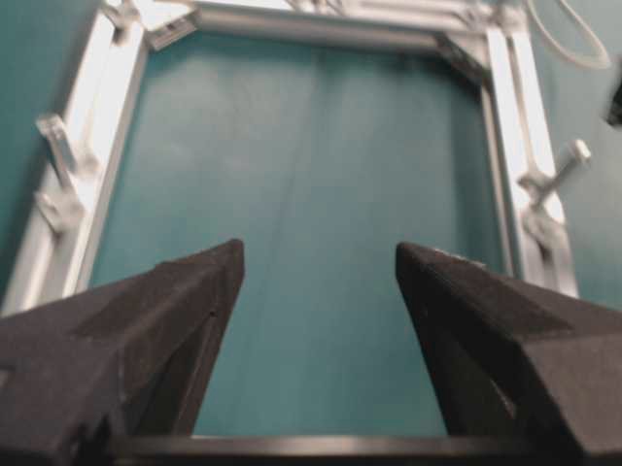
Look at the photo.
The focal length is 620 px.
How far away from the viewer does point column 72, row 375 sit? around 0.072 metres
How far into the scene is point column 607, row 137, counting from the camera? around 0.450 metres
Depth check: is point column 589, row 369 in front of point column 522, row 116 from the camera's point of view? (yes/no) yes
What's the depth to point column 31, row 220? around 0.359 metres
